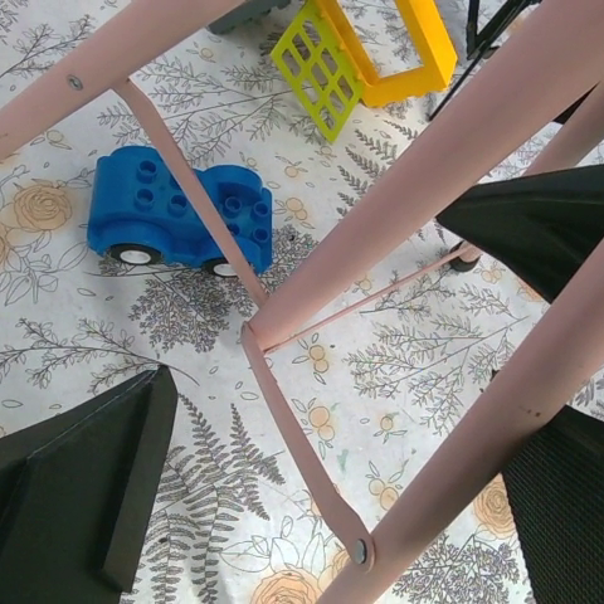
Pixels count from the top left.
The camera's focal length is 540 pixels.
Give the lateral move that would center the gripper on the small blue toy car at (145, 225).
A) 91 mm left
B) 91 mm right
A)
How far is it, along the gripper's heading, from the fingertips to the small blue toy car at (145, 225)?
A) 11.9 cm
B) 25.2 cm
A)
